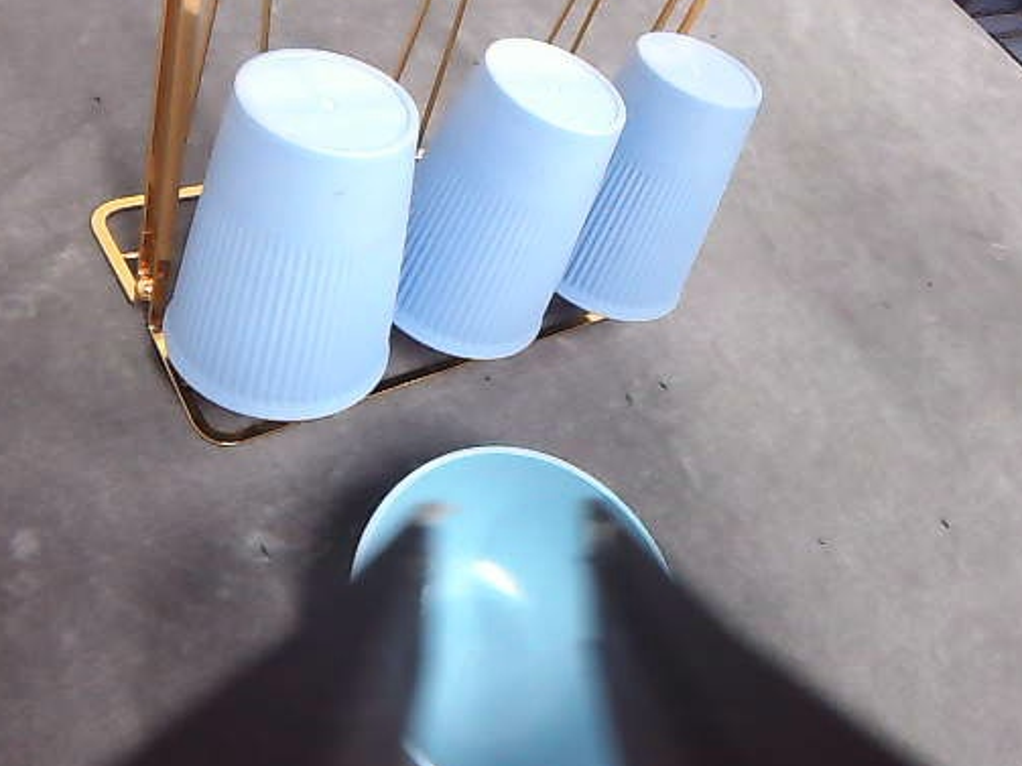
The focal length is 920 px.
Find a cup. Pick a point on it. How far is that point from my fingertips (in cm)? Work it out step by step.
Where the fingertips would meet: pixel (518, 531), depth ≈ 12.3 cm
Cup: pixel (285, 289), depth ≈ 28.5 cm
Ahead = object depth - fingertip depth = 28.5 - 12.3 = 16.2 cm
Right of the fingertips ≈ -7.1 cm
Down from the fingertips ≈ -3.6 cm
Distance = √(ahead² + right² + down²) = √(16.2² + (-7.1)² + (-3.6)²) = 18.1 cm
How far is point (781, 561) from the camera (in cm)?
43.0
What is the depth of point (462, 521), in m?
0.347
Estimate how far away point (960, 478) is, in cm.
51.2
